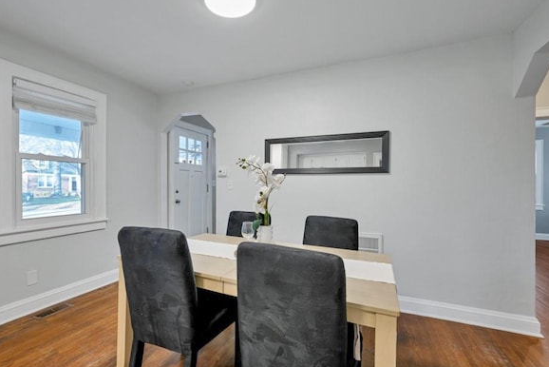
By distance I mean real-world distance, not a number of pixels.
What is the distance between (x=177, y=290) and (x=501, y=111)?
9.02ft

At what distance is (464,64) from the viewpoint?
7.60ft

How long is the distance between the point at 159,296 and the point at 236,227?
1058 mm

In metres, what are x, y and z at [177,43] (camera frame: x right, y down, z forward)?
(-0.86, -1.23, 2.34)

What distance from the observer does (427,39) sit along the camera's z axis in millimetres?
2274

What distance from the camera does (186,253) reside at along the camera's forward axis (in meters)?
1.28

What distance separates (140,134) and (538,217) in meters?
7.60

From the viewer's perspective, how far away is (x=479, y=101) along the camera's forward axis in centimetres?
228

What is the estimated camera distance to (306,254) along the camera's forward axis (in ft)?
3.11

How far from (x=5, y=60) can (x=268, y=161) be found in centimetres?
243

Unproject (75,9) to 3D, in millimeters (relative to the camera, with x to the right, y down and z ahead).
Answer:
(-1416, -1238, 1879)

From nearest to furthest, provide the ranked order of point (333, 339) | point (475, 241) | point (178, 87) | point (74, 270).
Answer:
point (333, 339) < point (475, 241) < point (74, 270) < point (178, 87)

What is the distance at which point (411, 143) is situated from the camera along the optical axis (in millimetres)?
2482

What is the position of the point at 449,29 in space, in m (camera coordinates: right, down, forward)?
(1.39, -1.22, 2.13)

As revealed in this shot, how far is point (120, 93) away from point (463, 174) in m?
3.71

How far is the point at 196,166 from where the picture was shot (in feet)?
14.7

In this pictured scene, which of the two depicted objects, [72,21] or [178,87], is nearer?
[72,21]

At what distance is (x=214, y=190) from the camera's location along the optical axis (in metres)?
5.15

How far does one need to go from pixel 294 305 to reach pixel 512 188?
226 centimetres

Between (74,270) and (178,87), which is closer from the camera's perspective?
(74,270)

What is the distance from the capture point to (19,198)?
7.47 ft

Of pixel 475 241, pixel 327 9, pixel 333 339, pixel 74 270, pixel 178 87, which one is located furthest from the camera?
pixel 178 87
